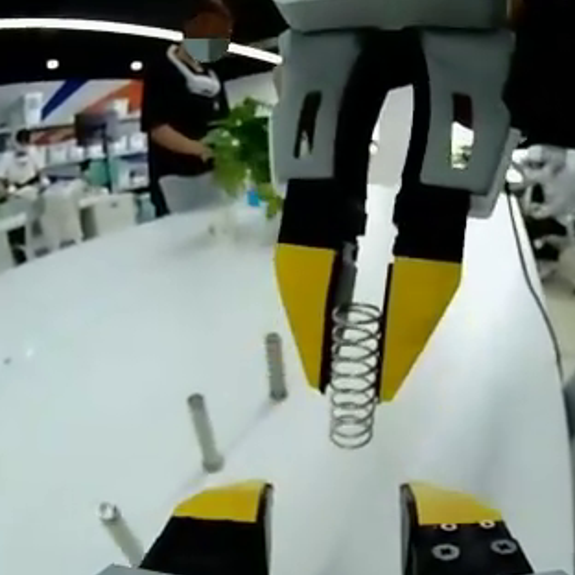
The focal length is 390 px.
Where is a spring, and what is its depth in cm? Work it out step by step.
Position in the image: (356, 352)
Edge pixels: (331, 374), (377, 377)
Size in the image = sqrt((377 - 331)^2 + (377 - 374)^2) = 46 px
Actual size ≈ 1.5 cm
Depth = focal length * actual size / size in the image = 390 * 1.5 / 46 = 12.7 cm
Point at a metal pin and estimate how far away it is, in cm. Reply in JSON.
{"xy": [212, 461], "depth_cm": 23.7}
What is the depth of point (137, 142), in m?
3.61
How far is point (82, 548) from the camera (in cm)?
15.9
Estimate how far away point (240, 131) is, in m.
0.79
